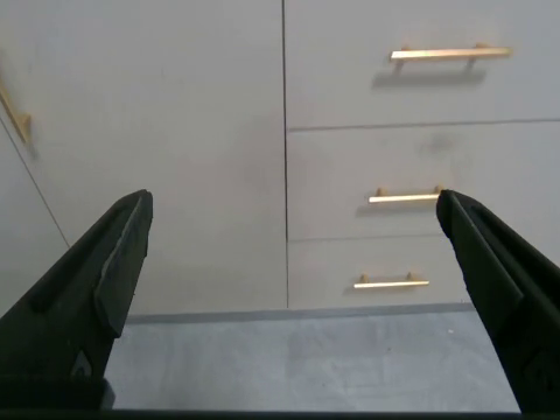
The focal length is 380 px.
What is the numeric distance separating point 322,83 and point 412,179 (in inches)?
8.95

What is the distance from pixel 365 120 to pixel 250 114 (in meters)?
0.16

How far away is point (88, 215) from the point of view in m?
0.66

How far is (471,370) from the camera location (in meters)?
0.80

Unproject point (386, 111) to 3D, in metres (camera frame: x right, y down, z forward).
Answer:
(0.147, -0.137, 0.536)

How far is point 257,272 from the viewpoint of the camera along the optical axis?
0.79 metres

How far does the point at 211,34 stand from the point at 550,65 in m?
0.42

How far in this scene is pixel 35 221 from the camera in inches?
26.03

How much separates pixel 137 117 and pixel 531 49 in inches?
20.33

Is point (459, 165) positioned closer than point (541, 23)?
No

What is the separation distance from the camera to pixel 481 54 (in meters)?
0.47

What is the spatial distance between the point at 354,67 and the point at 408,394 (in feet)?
2.07

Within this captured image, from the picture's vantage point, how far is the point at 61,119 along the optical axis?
20.69 inches

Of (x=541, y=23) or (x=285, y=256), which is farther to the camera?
(x=285, y=256)

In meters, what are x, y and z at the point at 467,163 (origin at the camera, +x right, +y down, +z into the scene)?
(0.290, -0.072, 0.603)

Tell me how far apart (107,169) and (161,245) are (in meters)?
0.19

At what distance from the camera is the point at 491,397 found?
2.495 feet

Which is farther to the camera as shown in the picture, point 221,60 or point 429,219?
point 429,219

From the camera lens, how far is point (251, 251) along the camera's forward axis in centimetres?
73.9

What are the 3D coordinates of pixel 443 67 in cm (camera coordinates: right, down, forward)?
(21.0, -18.4, 49.6)

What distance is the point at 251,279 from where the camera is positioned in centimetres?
80.5
